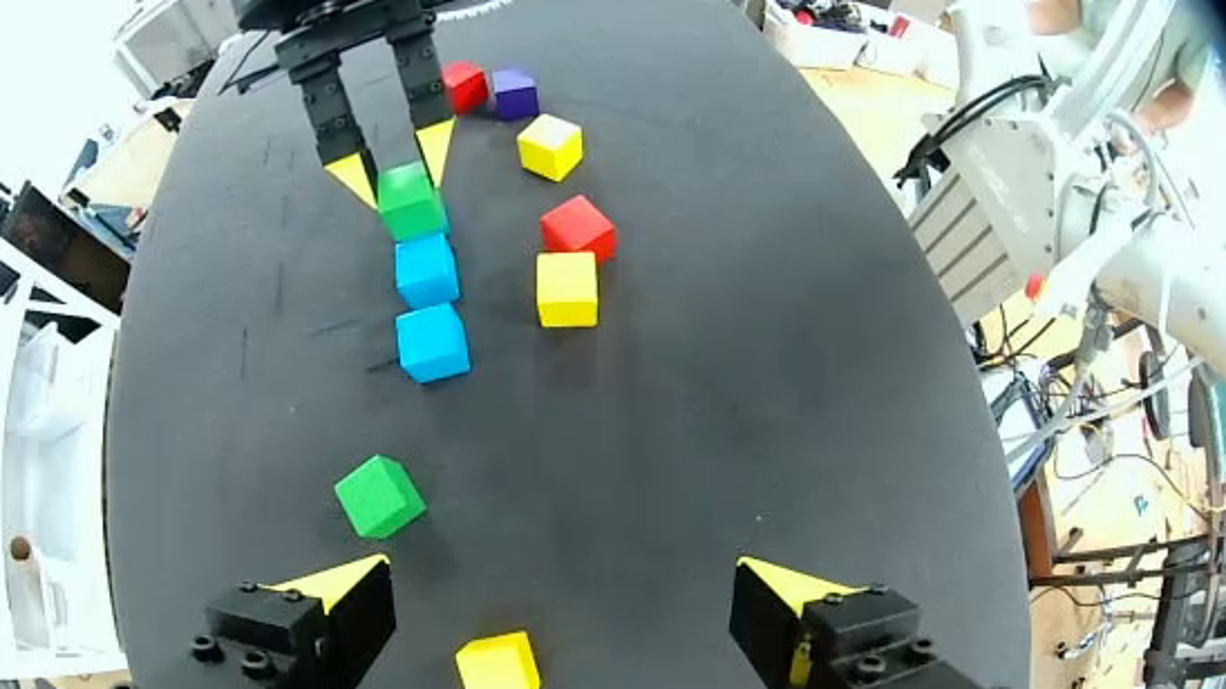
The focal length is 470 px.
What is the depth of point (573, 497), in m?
0.23
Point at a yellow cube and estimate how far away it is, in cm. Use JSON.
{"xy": [551, 146], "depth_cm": 26.6}
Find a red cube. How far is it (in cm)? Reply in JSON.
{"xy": [576, 227], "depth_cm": 24.7}
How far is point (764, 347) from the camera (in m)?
0.25
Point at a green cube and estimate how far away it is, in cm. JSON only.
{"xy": [412, 209], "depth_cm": 22.8}
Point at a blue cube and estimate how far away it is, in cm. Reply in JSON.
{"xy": [432, 332], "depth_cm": 23.5}
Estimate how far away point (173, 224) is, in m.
0.33
